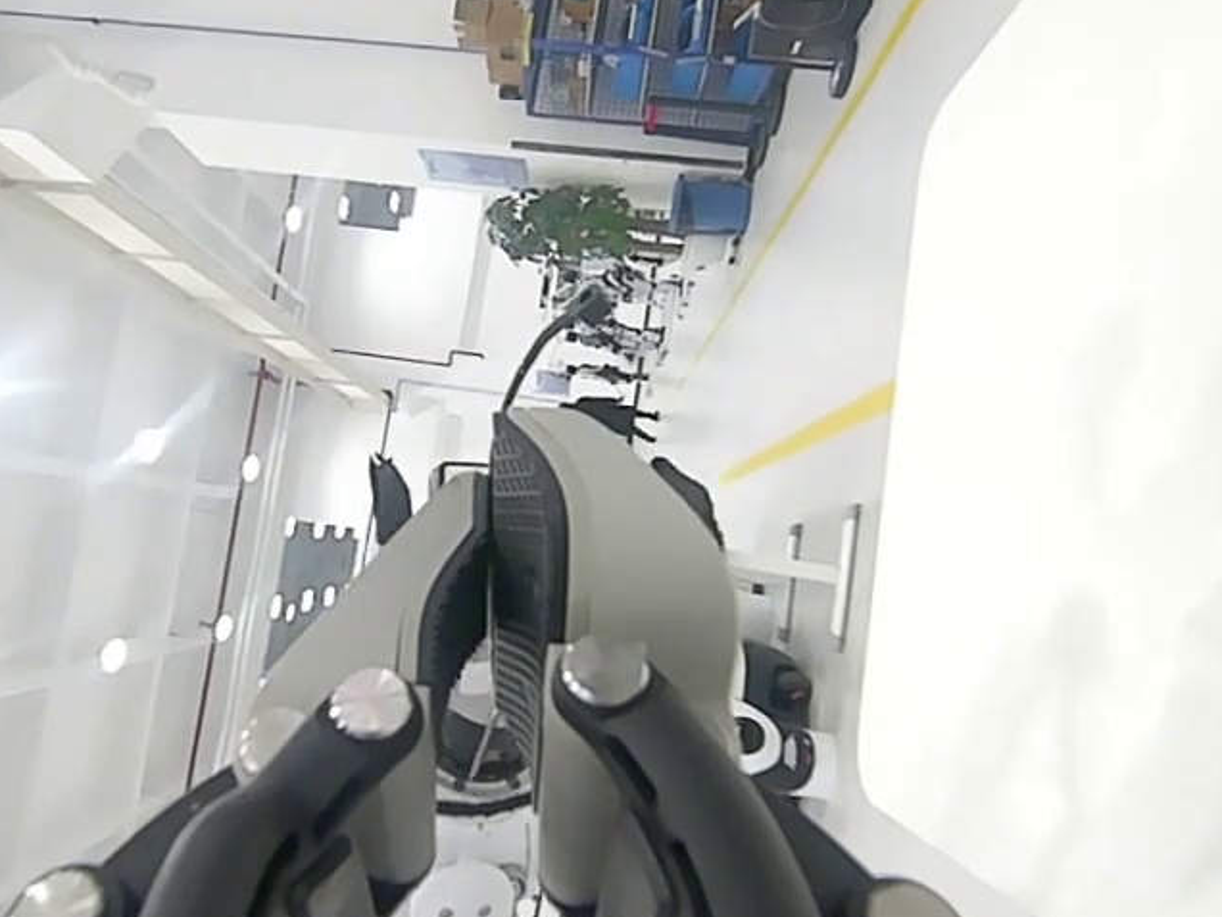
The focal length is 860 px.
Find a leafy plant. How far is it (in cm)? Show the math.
Location: (552, 223)
Opposite edges: (487, 223), (638, 223)
Apparent size = 638 - 487 = 151 px
True size ≈ 104.2 cm
Distance = focal length × true size / apparent size = 860 × 104.2 / 151 = 593.5 cm
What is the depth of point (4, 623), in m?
6.12
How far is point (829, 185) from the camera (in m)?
3.70
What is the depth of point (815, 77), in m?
4.15
